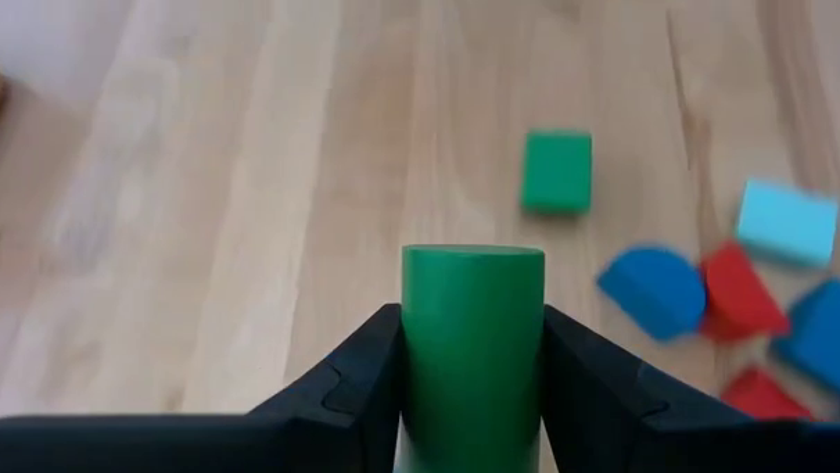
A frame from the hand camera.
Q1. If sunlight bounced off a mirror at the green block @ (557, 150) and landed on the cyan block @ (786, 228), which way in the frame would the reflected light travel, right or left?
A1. Right

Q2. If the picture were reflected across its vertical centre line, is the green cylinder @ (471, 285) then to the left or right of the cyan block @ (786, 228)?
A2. Right

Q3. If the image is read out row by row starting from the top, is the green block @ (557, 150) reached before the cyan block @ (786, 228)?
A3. Yes

